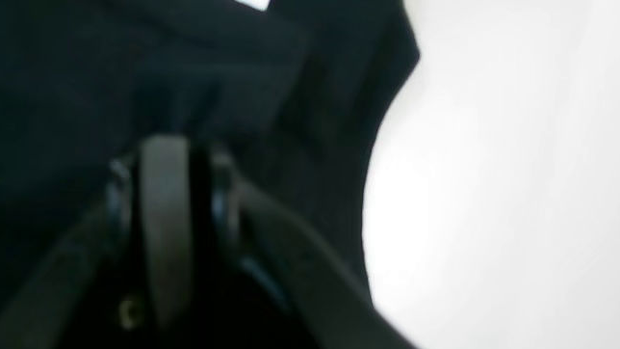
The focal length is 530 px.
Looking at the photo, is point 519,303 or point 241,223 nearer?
point 241,223

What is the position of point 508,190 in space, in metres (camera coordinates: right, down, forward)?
(0.070, 0.007, 0.213)

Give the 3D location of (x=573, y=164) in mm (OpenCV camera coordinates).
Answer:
(96, -3, 226)

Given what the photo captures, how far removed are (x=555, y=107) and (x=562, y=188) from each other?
0.03 meters

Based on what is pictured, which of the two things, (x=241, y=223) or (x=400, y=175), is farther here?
(x=400, y=175)

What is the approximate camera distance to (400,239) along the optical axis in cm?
19.0

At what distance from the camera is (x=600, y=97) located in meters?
0.24

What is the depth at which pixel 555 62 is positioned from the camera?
234 millimetres

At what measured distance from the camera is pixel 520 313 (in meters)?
0.20

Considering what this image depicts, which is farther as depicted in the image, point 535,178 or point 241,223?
point 535,178

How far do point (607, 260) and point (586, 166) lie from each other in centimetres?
3.6

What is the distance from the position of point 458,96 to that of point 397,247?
0.06 m

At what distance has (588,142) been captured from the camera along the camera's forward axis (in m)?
0.23

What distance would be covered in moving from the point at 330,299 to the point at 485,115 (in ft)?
0.52

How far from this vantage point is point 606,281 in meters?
0.22

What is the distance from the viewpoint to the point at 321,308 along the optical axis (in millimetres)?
73

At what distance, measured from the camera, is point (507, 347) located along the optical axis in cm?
19.6

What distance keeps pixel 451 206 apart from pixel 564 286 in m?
0.05

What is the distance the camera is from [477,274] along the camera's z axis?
199 mm

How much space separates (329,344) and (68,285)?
0.126ft

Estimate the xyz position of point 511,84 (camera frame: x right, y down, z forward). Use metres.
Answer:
(0.073, -0.033, 0.225)
